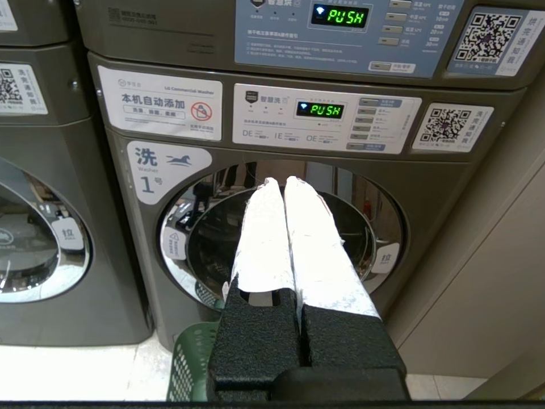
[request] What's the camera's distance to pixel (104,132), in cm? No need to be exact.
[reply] 68 cm.
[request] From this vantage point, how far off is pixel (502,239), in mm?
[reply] That's 781 mm.
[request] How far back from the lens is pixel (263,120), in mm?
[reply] Close to 573 mm.
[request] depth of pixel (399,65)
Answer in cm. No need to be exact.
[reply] It's roughly 52 cm from the lens.
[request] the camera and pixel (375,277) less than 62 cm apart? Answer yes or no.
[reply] no
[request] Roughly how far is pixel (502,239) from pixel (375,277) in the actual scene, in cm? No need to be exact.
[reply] Around 27 cm, point to point.
